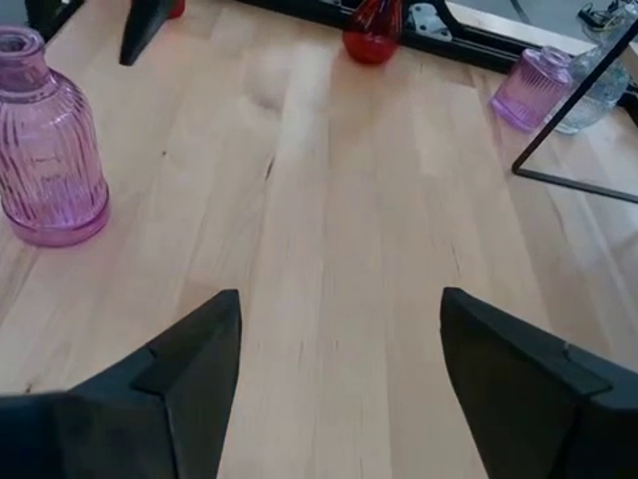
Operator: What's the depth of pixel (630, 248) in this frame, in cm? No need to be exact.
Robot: 44
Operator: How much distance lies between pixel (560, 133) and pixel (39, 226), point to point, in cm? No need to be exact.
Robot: 56
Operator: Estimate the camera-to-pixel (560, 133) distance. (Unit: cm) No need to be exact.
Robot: 54
